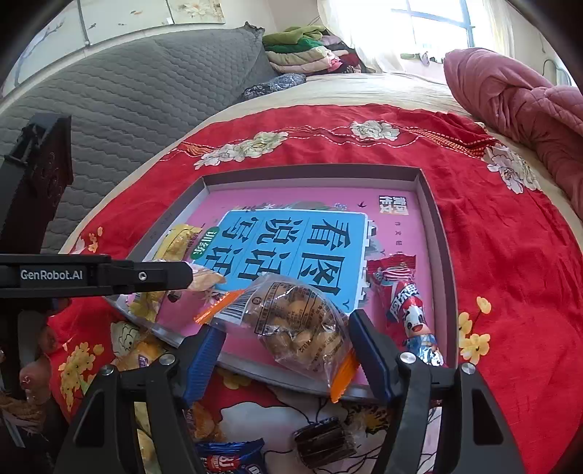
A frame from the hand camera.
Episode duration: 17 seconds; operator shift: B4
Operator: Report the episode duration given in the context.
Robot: The episode duration is 17 seconds.
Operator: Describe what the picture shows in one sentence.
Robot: Black gripper jaws hold a clear snack packet with orange ends over an open pink-lined box on a red floral bedspread, with more packets in and around the box.
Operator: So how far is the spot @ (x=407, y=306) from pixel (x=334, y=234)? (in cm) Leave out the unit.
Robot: 10.9
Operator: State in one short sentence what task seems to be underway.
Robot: A gripper seems to be moving snack packets into or out of an open box on a bed.
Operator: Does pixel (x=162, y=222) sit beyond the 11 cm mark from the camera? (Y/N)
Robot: Y
